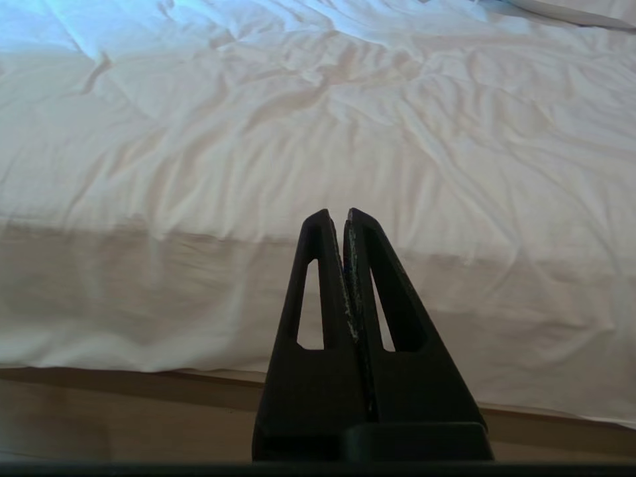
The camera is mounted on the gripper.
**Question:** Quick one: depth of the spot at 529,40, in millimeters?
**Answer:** Roughly 698 millimeters from the viewpoint.

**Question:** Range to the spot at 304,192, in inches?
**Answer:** Looks like 16.6 inches.

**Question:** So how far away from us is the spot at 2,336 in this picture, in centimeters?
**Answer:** The camera is 54.2 centimeters from the spot at 2,336.

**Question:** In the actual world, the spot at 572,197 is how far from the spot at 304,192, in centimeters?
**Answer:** About 26.3 centimeters.

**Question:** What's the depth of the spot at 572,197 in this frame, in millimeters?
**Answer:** The camera is 425 millimeters from the spot at 572,197.

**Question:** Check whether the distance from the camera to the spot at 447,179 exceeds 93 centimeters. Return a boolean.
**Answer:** False

